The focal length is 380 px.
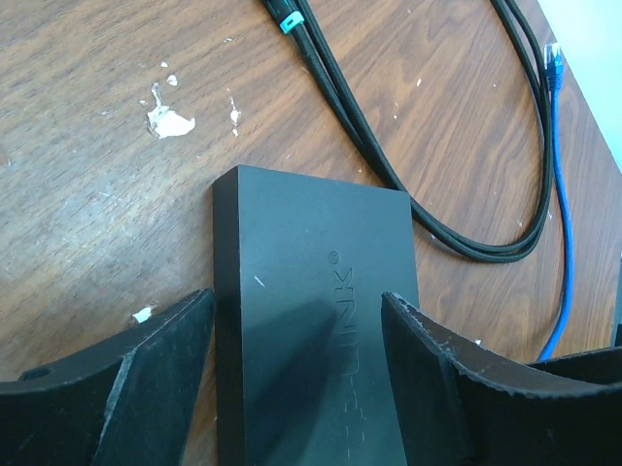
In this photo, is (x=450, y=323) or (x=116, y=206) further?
(x=450, y=323)

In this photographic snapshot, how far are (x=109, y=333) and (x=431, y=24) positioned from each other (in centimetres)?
29.9

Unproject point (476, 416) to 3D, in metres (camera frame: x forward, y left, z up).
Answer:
(0.063, -0.027, -0.030)

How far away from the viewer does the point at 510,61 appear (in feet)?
1.193

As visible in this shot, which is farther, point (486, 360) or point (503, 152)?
point (503, 152)

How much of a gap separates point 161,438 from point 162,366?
18 mm

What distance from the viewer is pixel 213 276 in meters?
0.159

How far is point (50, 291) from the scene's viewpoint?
4.93 inches

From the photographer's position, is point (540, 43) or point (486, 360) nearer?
point (486, 360)

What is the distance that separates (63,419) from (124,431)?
0.074 ft

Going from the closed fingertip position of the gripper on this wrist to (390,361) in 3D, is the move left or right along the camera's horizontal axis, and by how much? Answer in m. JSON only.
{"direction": "right", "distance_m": 0.033}

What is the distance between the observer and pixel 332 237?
0.165m

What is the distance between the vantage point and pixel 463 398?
0.069 meters

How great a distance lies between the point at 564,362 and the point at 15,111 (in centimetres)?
23.7

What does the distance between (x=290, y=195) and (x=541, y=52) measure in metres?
0.416

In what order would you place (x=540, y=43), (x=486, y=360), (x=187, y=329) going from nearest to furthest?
1. (x=486, y=360)
2. (x=187, y=329)
3. (x=540, y=43)

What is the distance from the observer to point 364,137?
0.212 meters

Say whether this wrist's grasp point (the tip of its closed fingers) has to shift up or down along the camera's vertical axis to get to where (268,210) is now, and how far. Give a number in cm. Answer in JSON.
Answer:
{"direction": "up", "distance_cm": 3.5}

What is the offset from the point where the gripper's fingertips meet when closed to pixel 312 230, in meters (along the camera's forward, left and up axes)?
(0.011, -0.006, 0.027)

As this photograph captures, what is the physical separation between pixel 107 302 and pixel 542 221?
0.342 m

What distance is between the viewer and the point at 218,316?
0.501 ft

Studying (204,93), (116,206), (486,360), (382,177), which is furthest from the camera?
(382,177)

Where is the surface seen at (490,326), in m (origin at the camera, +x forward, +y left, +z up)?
(0.275, -0.126, -0.066)

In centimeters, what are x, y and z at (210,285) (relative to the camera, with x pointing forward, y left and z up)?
(15.8, 4.4, -2.1)

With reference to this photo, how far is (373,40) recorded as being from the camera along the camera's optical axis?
0.804ft

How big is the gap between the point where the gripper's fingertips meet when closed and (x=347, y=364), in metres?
0.038

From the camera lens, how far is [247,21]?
18.8 centimetres
